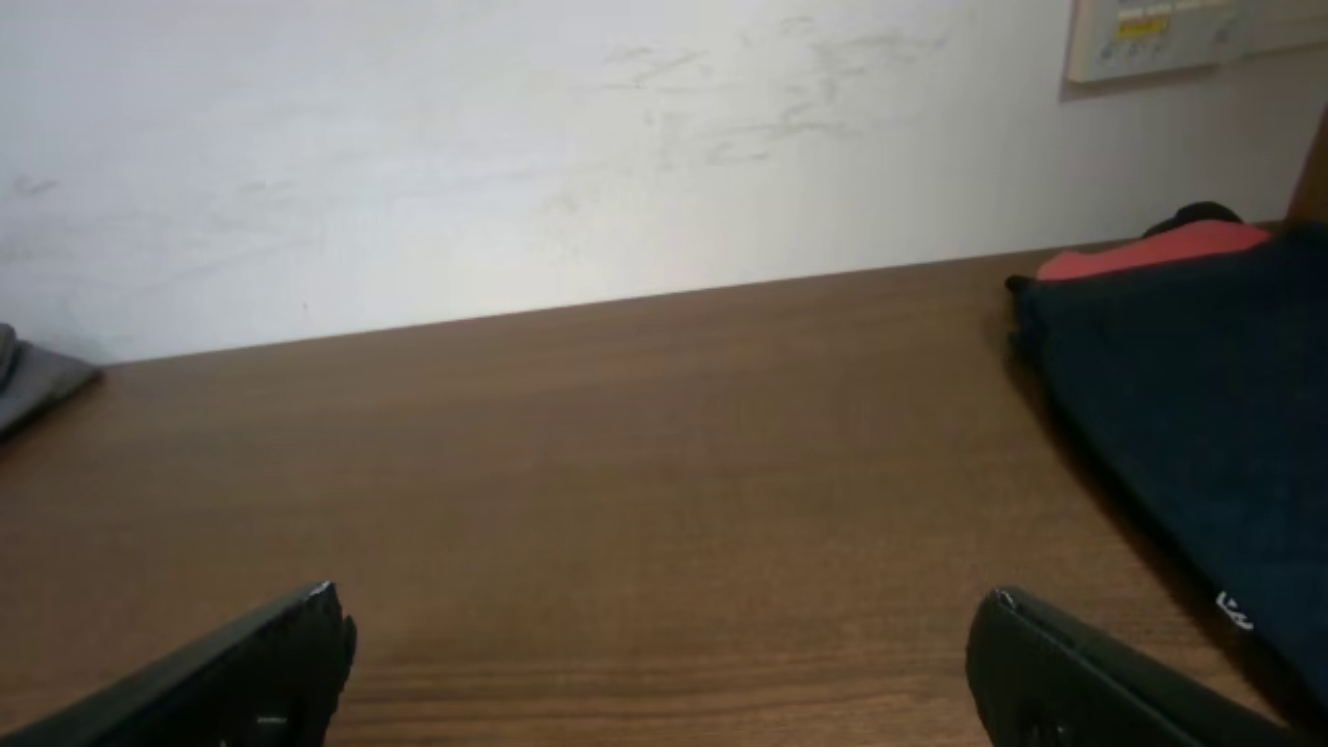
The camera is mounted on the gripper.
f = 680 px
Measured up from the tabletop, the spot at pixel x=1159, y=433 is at 2.4 cm.
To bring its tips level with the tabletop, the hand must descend 17.3 cm.
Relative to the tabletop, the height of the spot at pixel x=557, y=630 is 0.0 cm.
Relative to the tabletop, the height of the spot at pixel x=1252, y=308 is 3.6 cm.
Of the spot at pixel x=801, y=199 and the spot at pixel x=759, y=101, the spot at pixel x=759, y=101 is higher.
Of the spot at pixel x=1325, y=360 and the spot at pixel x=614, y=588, the spot at pixel x=1325, y=360 is higher.
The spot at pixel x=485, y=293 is 2.3 cm above the tabletop.
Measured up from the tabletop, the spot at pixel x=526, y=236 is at 7.1 cm.
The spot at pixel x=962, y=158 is 8.9 cm above the tabletop.
